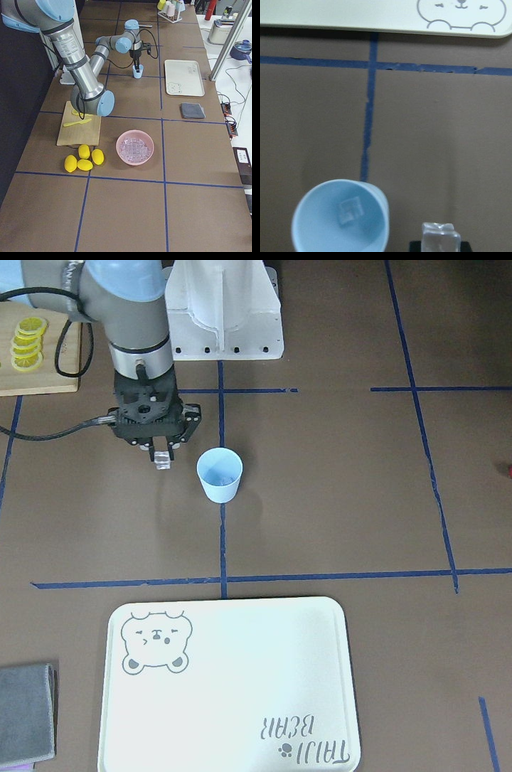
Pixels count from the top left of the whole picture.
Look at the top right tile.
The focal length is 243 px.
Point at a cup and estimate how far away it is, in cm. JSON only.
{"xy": [340, 222], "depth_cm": 25.9}
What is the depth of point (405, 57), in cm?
30.1
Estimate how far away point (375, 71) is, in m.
0.298
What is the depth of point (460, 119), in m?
0.290
